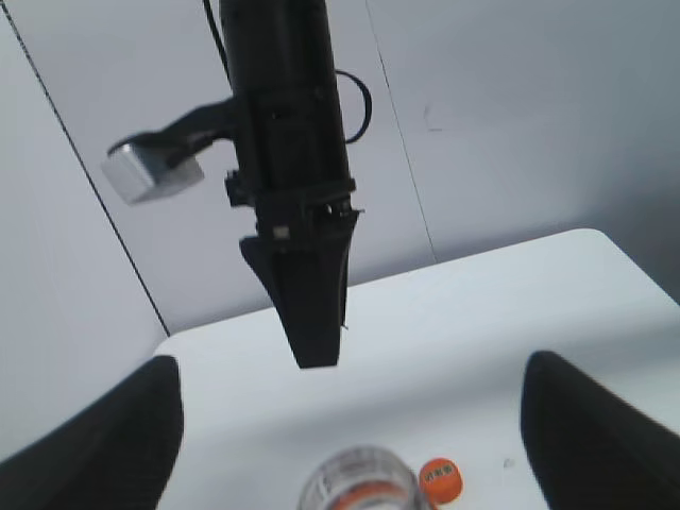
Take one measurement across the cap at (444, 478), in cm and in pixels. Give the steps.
Actual span ≈ 2.9 cm
Edges: (423, 492), (459, 469)
Span in the image = √((459 − 423)² + (492 − 469)²) = 43 px
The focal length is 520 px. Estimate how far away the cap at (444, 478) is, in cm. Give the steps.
Distance = focal length × actual span ÷ span in the image = 520 × 2.9 ÷ 43 = 35.1 cm
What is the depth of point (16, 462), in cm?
7.4
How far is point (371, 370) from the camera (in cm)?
50.6
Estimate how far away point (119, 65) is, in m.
0.594
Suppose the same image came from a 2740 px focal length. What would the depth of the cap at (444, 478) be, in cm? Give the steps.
Distance = focal length × actual span ÷ span in the image = 2740 × 2.9 ÷ 43 = 184.8 cm
